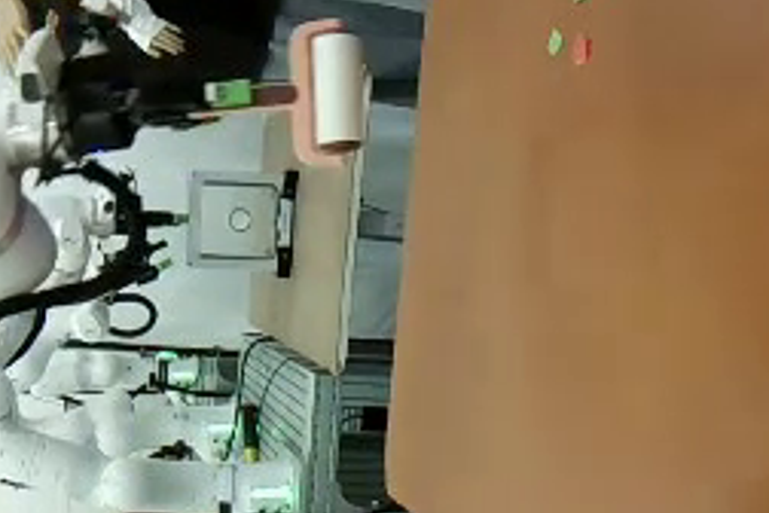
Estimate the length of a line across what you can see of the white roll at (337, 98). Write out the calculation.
Actual span ≈ 11.0 cm
Edges: (335, 31), (340, 150)
Span in pixels = √((340 - 335)² + (150 - 31)²) = 119 px
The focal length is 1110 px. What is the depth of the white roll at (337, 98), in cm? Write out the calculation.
Distance from the camera = focal length × actual span / span in pixels = 1110 × 11.0 / 119 = 102.6 cm
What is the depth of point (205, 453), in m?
2.95
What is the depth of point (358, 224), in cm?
227.9
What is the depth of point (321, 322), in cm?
236.2
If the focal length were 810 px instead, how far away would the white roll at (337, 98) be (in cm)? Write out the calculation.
Distance from the camera = focal length × actual span / span in pixels = 810 × 11.0 / 119 = 74.9 cm
